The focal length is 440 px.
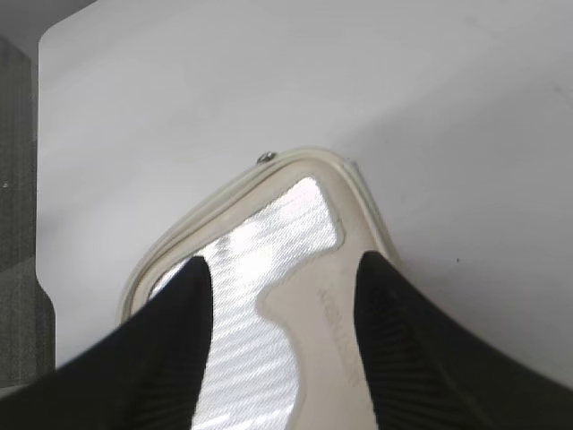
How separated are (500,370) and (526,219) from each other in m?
0.23

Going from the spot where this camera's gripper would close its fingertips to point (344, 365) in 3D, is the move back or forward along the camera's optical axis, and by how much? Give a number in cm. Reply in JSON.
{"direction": "forward", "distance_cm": 14.8}

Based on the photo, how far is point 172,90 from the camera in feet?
1.50

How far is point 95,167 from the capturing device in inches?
18.02

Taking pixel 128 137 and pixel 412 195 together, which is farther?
pixel 128 137

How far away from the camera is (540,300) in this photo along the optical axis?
0.821 ft

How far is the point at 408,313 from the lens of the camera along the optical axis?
8.7cm

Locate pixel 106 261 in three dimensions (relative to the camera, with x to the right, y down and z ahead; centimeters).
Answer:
(-16.3, 5.6, 39.7)

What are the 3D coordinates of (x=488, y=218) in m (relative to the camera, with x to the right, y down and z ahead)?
(0.127, 0.012, 0.281)

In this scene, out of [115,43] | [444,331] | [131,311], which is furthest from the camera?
[115,43]

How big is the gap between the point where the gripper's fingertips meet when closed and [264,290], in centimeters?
19.5

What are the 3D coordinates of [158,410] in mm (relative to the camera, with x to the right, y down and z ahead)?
(-22, 36, 76)

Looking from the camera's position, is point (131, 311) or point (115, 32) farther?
point (115, 32)

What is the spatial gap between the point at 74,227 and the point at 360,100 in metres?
0.30

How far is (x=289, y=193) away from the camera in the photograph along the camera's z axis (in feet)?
1.10

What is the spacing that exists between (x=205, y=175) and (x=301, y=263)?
0.446 feet

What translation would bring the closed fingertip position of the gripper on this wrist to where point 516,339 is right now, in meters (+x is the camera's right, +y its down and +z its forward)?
(0.128, 0.053, 0.126)

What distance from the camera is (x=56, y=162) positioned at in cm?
48.8

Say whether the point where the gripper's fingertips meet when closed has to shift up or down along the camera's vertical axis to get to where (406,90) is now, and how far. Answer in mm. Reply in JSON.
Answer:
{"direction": "up", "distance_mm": 110}

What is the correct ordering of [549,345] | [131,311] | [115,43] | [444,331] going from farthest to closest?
[115,43], [131,311], [549,345], [444,331]

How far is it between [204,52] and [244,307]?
0.28 m

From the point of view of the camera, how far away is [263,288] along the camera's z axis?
31.2 centimetres

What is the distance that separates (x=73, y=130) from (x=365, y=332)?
0.48m

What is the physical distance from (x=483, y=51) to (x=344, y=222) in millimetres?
166

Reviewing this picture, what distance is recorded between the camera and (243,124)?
1.304 feet

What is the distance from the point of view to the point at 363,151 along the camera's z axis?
33.6 centimetres
